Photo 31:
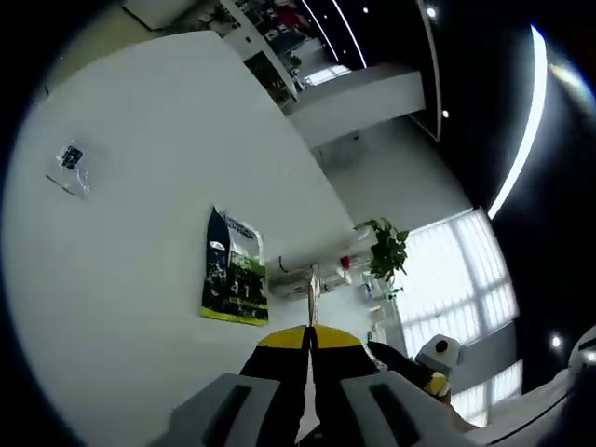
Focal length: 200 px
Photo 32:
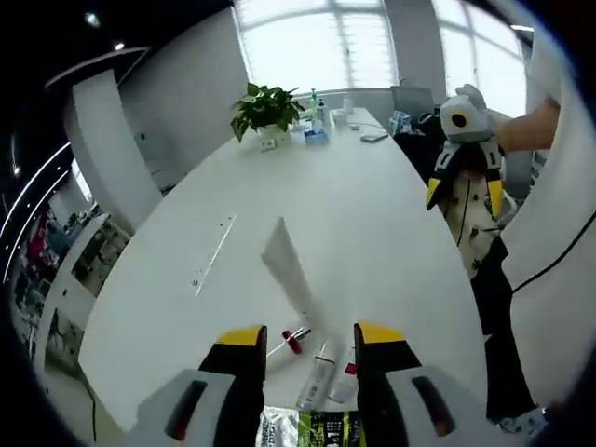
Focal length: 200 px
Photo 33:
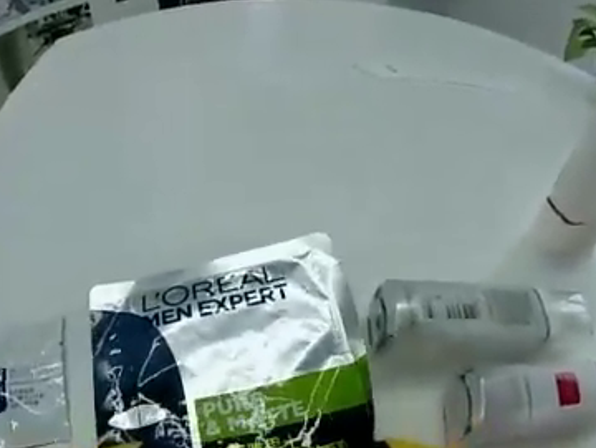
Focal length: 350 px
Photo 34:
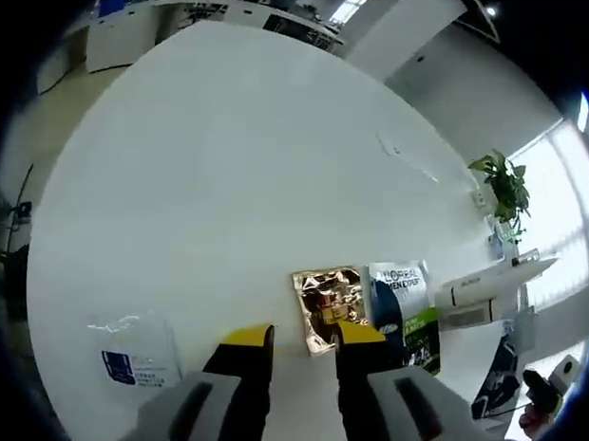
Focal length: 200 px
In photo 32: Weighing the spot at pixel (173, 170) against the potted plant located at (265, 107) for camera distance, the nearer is the potted plant located at (265, 107).
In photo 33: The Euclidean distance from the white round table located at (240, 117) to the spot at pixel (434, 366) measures 0.23 meters.
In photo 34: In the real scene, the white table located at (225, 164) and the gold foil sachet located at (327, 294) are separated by 0.14 meters, point to point.
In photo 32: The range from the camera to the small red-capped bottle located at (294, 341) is 0.25 meters.
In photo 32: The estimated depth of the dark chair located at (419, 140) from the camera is 1.09 meters.
